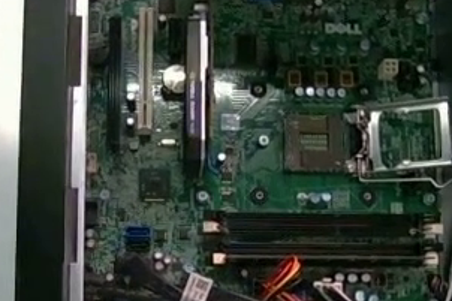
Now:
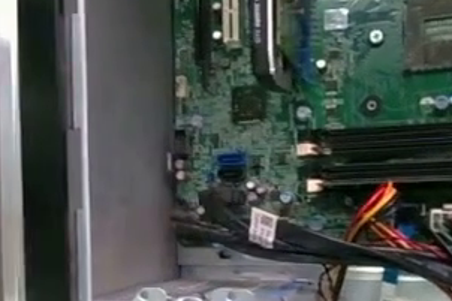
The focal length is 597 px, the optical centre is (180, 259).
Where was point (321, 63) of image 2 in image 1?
[221, 156]
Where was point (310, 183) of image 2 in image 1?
[215, 256]
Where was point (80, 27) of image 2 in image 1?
[81, 98]
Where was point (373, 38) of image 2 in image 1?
[261, 141]
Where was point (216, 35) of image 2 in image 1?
[129, 121]
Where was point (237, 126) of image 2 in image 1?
[143, 203]
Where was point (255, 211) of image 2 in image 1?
[193, 276]
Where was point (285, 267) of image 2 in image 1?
out of view
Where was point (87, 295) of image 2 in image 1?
out of view
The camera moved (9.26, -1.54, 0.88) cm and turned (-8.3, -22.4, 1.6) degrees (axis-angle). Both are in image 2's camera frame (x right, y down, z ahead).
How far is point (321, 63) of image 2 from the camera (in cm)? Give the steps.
In image 1: (221, 156)
Lens distortion: small
Corrected for the turn = (221, 156) rotated by (8.3, 22.4, -1.6) degrees = (478, 40)
Disparity in x = 478 - 321 = 157 px
Pixels from centre = 478 - 180 = 298 px
Depth = (focal length * move right - pixels from centre * move ahead) / disparity = (597 * 9.26 - 298 * 0.88) / 157 = (5528.22 - 262.24) / 157 = 5265.98 / 157 = 33.5 cm
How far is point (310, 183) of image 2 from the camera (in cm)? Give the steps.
In image 1: (215, 256)
Lens distortion: small
Corrected for the turn = (215, 256) rotated by (8.3, 22.4, -1.6) degrees = (469, 158)
Disparity in x = 469 - 310 = 159 px
Pixels from centre = 469 - 180 = 289 px
Depth = (focal length * move right - pixels from centre * move ahead) / disparity = (597 * 9.26 - 289 * 0.88) / 159 = (5528.22 - 254.32) / 159 = 5273.9 / 159 = 33.2 cm
